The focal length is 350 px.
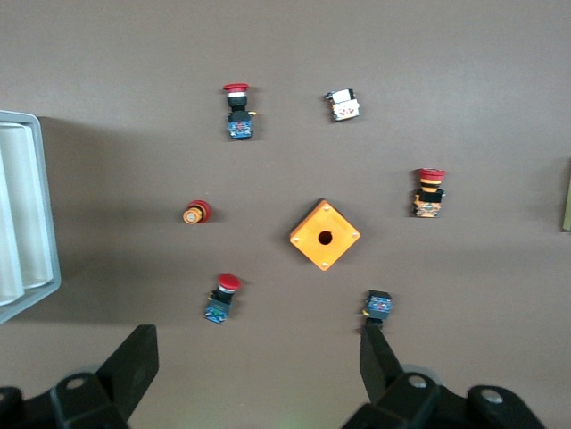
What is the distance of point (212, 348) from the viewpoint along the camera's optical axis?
0.615m

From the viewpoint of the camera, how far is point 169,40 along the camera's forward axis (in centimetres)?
51.0

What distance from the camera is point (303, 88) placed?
0.524 meters

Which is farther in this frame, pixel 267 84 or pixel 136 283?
pixel 136 283

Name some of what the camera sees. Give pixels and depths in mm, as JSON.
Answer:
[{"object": "orange cube", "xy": [325, 234], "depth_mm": 516}]

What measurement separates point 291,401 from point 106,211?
47.0 centimetres

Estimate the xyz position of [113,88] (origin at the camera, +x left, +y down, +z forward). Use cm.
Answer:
(26.7, -19.8, 52.5)

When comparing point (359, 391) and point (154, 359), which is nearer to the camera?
point (154, 359)

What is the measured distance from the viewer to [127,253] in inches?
22.79

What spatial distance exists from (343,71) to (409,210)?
0.242m

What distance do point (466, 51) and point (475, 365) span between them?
532 millimetres

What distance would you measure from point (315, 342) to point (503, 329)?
333mm

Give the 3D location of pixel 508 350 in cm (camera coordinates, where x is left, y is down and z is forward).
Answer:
(-39.6, 23.7, 61.4)

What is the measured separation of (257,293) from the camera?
0.593 metres

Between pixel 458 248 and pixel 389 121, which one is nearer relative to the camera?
pixel 389 121

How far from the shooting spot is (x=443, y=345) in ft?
2.010

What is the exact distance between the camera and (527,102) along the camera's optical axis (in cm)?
52.7

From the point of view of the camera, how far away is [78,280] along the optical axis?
1.934ft
